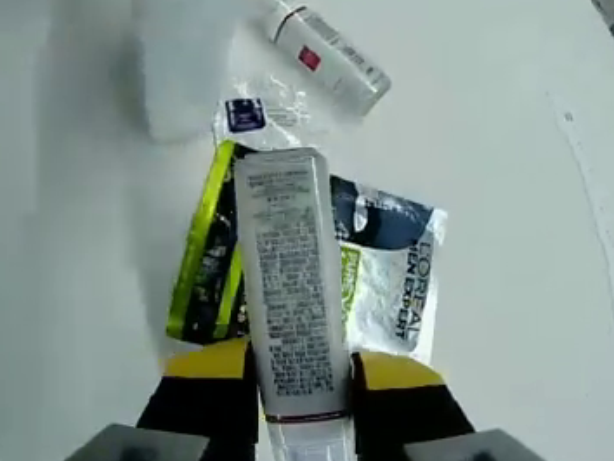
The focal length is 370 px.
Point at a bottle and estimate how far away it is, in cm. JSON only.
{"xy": [292, 25], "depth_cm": 22.7}
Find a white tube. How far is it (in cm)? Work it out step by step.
Location: (285, 212)
Edges: (252, 334), (342, 323)
Size in the image = √((342 − 252)² + (334 − 323)²) = 91 px
Actual size ≈ 2.6 cm
Depth = focal length × actual size ÷ size in the image = 370 × 2.6 ÷ 91 = 10.6 cm
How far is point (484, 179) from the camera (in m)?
0.277
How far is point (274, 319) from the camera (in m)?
0.098
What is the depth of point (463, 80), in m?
0.310
